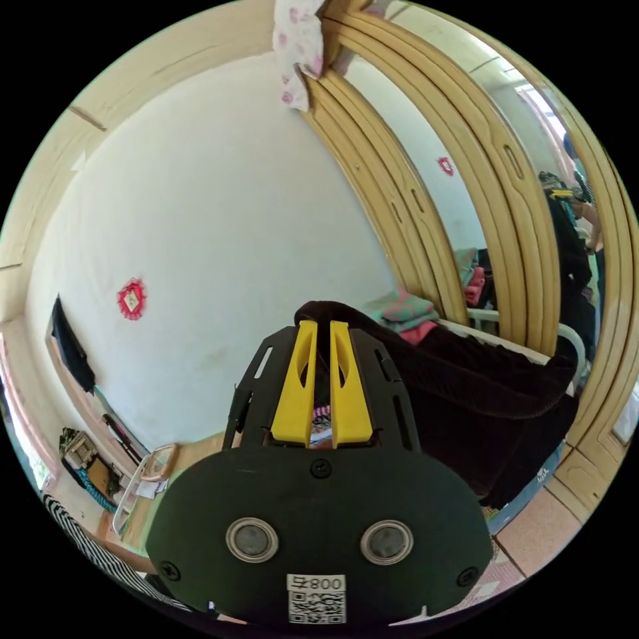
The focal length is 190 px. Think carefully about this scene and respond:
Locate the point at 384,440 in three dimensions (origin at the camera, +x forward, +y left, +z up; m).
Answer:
(0.056, -0.024, -0.041)

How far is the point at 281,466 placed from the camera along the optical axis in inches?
1.76

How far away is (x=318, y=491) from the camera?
39mm

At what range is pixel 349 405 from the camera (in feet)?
0.227

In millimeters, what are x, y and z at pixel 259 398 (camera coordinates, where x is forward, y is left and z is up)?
(70, 23, -29)

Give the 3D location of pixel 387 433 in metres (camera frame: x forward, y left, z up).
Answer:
(0.058, -0.026, -0.039)

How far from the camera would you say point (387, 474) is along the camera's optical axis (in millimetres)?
42

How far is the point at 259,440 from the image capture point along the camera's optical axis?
5.6 cm

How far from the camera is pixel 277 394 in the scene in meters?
0.072

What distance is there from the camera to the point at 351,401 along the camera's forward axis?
0.231 ft

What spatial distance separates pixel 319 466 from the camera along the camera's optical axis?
46mm

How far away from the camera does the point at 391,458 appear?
0.150 ft

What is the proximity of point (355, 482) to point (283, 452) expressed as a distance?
0.074 ft

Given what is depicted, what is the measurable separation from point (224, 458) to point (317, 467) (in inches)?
1.14
